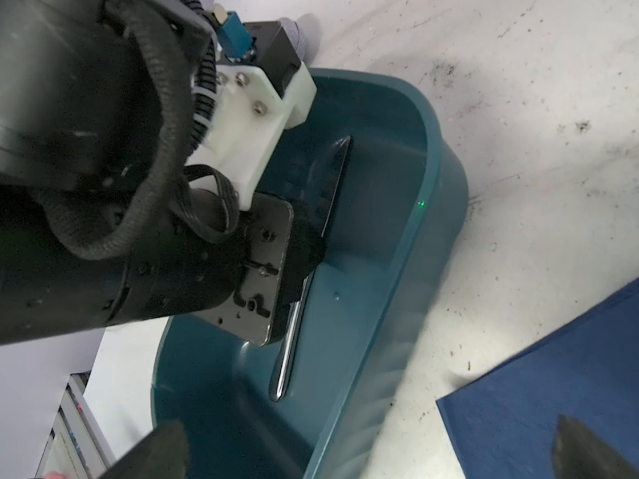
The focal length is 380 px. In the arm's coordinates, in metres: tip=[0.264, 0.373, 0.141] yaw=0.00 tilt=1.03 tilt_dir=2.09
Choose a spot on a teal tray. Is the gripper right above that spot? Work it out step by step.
Teal tray: at (279, 457)
Where the gripper would land: (516, 409)
Offset right in the image: about -0.160 m
Offset up in the image: about -0.032 m
Image right, in the arm's axes = (cos(yaw), sin(yaw)) = (cos(0.00), sin(0.00)) = (1.000, 0.000)
Image up, in the arm's axes = (-sin(yaw), cos(yaw)) = (0.000, 1.000)
Move = offset right * image right + offset up * image up = -0.160 * (1.000, 0.000) + (-0.032) * (0.000, 1.000) = (-0.160, -0.032) m
Goal = tip + move = (0.264, 0.373) + (-0.160, -0.032) = (0.104, 0.341) m
Length of the move = sqrt((-0.160)^2 + (-0.032)^2) = 0.163 m
Lined up (within 0.02 m)? 0.163 >= 0.02, so no
